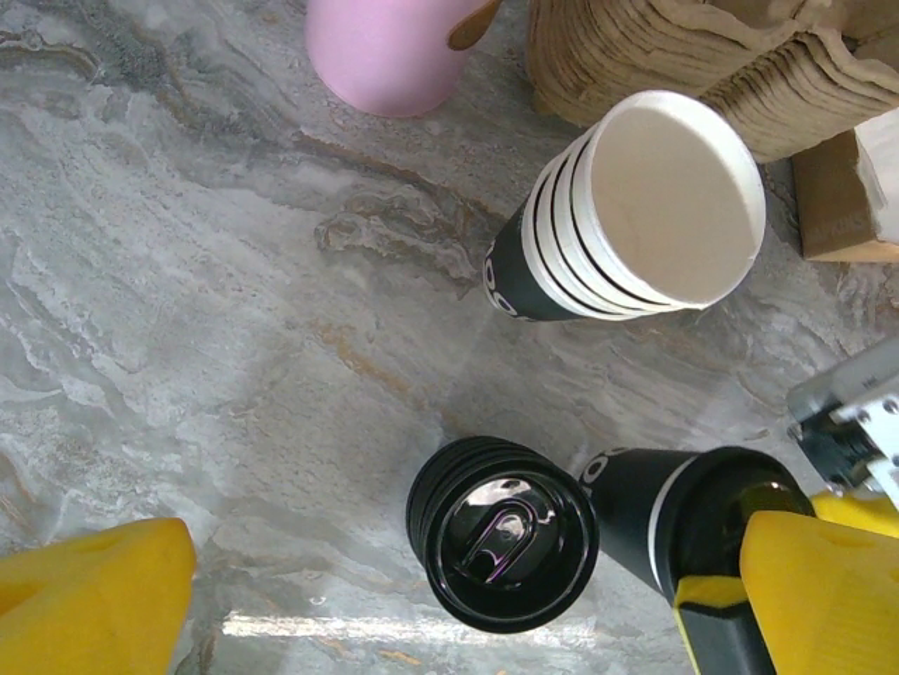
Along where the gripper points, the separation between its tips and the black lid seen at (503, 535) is 5.8 in.
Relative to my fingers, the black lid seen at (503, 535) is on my right.
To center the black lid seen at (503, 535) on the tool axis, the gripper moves 0.9 in right and 5.7 in down.
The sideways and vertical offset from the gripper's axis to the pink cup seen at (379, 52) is 1.8 in left and 3.3 in up.
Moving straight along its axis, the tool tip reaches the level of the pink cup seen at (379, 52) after 10.4 in.
